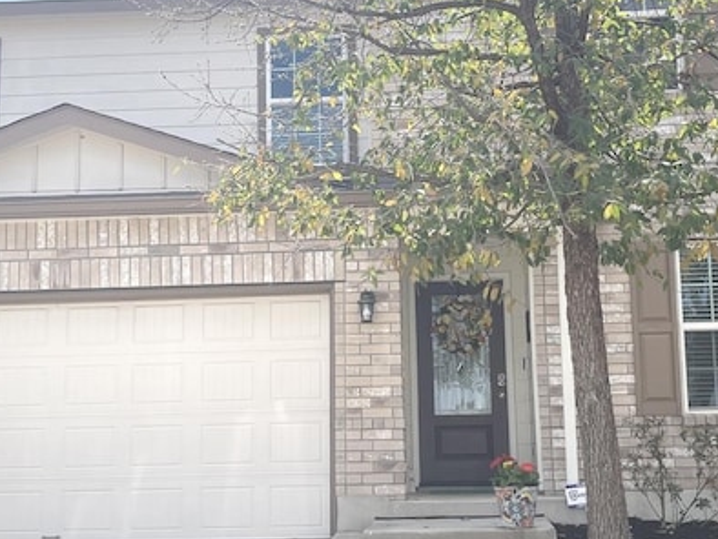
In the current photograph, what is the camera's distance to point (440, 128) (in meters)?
5.77

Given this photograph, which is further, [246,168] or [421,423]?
[421,423]

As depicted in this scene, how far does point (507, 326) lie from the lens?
9506mm

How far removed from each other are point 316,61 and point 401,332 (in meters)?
3.28

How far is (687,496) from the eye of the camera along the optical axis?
8187 mm

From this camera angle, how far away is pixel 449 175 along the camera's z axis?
17.0 feet

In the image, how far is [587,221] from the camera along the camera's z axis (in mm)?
5008

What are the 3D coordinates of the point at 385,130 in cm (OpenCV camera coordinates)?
(19, -99, 643)

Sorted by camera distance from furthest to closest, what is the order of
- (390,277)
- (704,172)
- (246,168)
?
(390,277) > (246,168) > (704,172)

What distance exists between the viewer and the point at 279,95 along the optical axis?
10801 millimetres

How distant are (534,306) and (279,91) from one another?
165 inches

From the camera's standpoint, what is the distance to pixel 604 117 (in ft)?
17.7

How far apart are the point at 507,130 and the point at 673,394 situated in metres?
4.37

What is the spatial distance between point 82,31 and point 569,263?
309 inches

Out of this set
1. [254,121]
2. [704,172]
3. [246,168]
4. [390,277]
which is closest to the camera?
[704,172]

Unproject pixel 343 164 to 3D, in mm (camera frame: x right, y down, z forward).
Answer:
(-106, -713, 6178)

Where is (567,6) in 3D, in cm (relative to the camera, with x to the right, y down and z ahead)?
(124, -156, 541)

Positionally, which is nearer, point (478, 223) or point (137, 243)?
point (478, 223)

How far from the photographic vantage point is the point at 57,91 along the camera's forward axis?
11087mm

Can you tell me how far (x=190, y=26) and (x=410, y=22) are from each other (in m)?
5.35

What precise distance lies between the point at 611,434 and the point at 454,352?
4.13 meters

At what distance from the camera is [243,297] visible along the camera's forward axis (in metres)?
8.77

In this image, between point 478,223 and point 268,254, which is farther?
point 268,254
